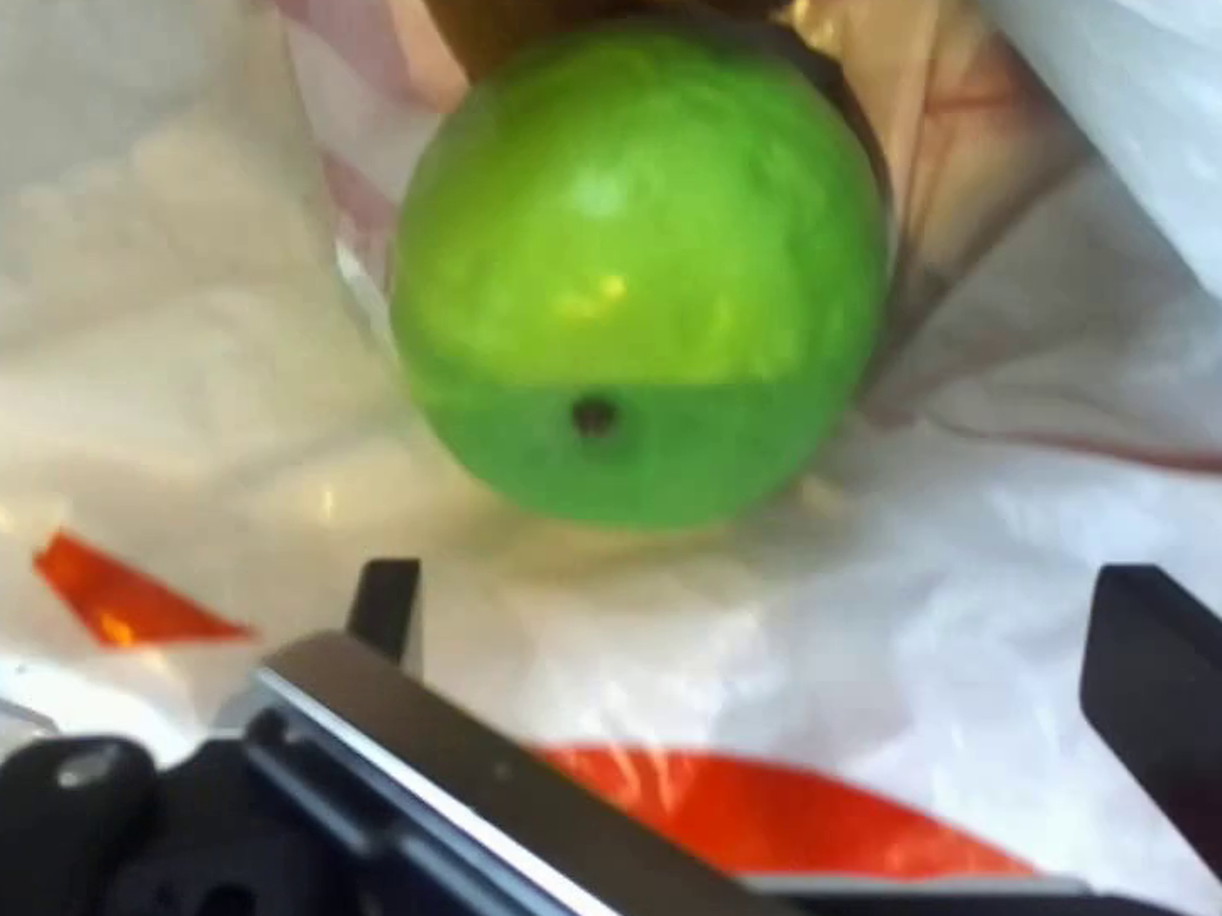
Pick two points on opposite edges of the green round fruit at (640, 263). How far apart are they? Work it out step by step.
Physical span ~ 7.3 cm
Endpoints: (601, 522), (677, 26)
Apparent span = sqrt((677 - 601)**2 + (522 - 26)**2) = 502 px
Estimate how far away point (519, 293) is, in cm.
16.8
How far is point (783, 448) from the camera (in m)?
0.182
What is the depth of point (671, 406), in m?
0.174
